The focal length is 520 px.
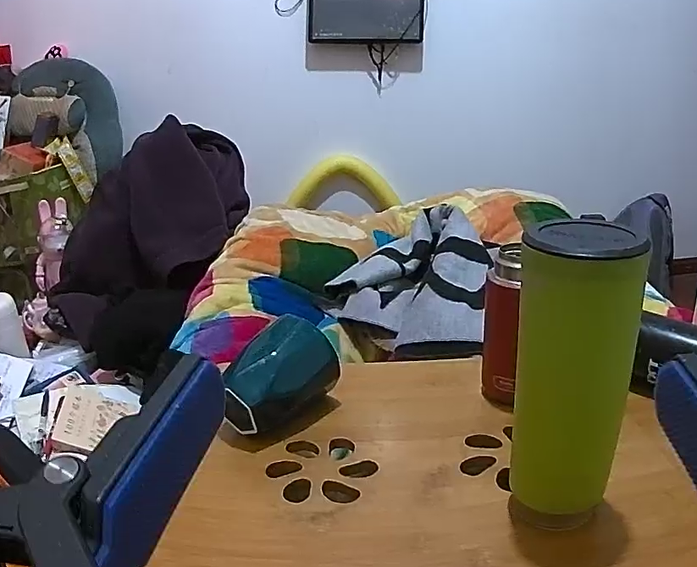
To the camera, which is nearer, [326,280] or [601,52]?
[326,280]

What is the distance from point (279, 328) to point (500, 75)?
64.88 inches

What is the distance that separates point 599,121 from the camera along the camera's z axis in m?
1.777

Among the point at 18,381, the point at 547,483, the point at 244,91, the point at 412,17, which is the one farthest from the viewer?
the point at 244,91

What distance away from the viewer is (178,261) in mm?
964

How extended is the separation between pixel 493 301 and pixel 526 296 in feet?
0.501

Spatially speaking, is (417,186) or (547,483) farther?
(417,186)

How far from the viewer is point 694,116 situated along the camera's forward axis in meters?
1.749

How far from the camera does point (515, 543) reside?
0.268 m

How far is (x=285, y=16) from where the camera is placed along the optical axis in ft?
5.437

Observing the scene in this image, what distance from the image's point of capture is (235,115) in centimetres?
180.2

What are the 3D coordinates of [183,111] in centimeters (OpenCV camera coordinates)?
(-63.2, -60.9, 179.3)

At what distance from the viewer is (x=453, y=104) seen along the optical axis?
177.5 centimetres

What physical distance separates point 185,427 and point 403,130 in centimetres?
182.8

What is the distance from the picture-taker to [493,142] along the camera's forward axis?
1.827 metres

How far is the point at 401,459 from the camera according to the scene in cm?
35.6

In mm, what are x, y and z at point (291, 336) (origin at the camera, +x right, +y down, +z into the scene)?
(-44, 42, 402)

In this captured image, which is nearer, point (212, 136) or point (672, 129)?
point (212, 136)

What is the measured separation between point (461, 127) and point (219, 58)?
92.9 centimetres

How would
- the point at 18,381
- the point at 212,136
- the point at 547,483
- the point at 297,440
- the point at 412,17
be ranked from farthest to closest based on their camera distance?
the point at 412,17
the point at 212,136
the point at 18,381
the point at 297,440
the point at 547,483

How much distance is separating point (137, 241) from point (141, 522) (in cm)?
97.9

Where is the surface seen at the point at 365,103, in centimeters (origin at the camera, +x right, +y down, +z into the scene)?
(5.0, -63.7, 178.2)

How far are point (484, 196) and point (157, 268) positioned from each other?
0.731 metres
